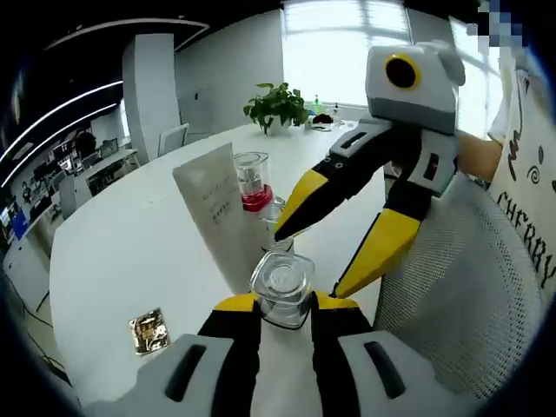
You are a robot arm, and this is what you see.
Distance between the gold sachet at (148,332) and the white tube at (215,212) please
Report lengths in centimetres. Answer in JSON.
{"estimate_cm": 21.4}
Distance between point (272,95) and point (310,166) please
Report lengths in centimetres. Answer in JSON.
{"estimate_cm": 59.9}
Distance between point (228,76) and point (228,97) please
Report lengths in centimetres. Answer in JSON.
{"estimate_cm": 38.0}
Distance between point (387,281) and point (226,260) please
Report lengths in centimetres. Answer in JSON.
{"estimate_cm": 21.5}
Find the distance between the gold sachet at (148,332) and the camera. Report lengths in centimetres. Answer in JSON.
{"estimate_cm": 15.6}
I want to know how far point (226,260) is from the camera. Report lengths in centimetres. Answer in JSON.
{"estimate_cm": 15.2}
